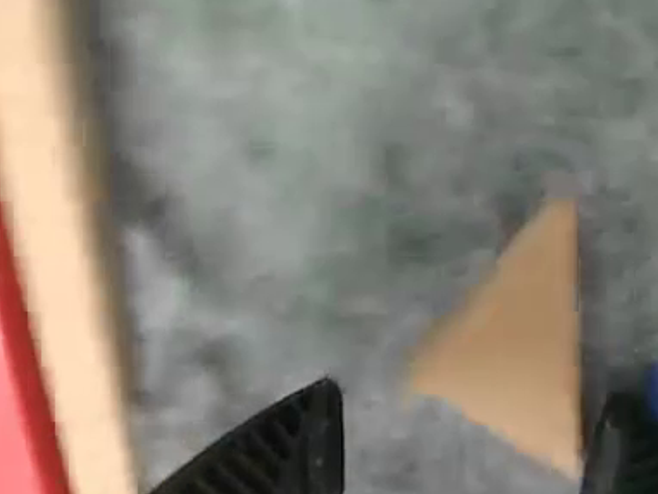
- Does the tan triangle at (519,345) fall at a range of less than 10 inches from the camera? Answer yes or no.
- yes
- How much distance separates the camera from the spot at (531,47) in inches? Round it.
- 4 inches
- How far is the spot at (378,162) from me, looking through this camera in inches? Round it.
- 4 inches
- If you stretched a string from the spot at (521,133) straight to the tan triangle at (519,345), how long would it be in inches? Round it.
- 1 inch
